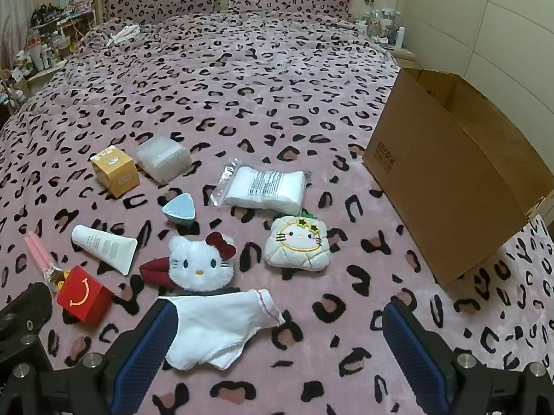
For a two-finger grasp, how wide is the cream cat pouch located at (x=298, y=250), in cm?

Approx. 7.1 centimetres.

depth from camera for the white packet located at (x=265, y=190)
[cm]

Approx. 34.6 centimetres.

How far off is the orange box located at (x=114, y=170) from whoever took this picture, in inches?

Approx. 13.6 inches.

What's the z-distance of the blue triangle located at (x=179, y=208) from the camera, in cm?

Approx. 33.9 centimetres.

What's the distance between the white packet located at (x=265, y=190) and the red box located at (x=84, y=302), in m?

Approx. 0.253 metres.

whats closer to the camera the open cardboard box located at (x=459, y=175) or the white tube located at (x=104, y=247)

The open cardboard box.

